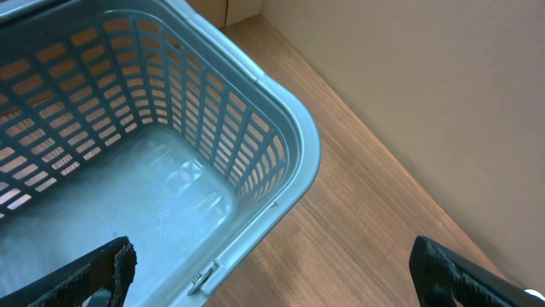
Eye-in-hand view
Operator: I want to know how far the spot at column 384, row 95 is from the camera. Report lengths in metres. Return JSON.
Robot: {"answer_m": 0.576}
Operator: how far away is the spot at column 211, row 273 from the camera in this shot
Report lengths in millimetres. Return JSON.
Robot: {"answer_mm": 191}
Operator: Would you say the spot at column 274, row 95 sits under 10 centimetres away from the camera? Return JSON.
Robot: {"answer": false}
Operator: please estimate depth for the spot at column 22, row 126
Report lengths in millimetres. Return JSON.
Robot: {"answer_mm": 309}
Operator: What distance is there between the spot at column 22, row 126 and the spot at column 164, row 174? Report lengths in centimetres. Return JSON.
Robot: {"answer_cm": 19.4}
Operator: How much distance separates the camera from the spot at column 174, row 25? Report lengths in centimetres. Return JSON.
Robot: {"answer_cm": 29.7}
